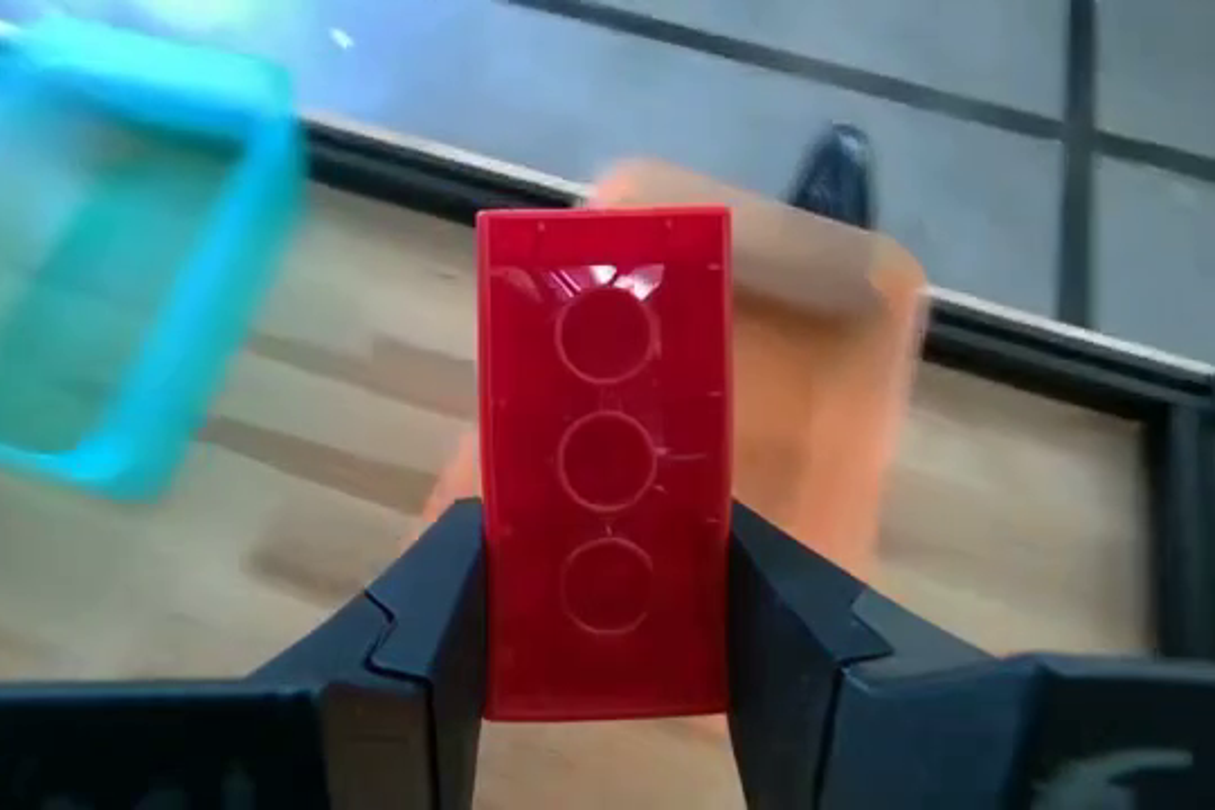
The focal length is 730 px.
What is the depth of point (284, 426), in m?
0.306
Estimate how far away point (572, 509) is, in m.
0.090
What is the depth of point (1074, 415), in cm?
31.7
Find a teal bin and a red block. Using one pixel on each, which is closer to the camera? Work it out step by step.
Teal bin: pixel (21, 311), depth ≈ 32.9 cm
Red block: pixel (606, 412), depth ≈ 8.9 cm
Depths: 8.9 < 32.9
Answer: red block
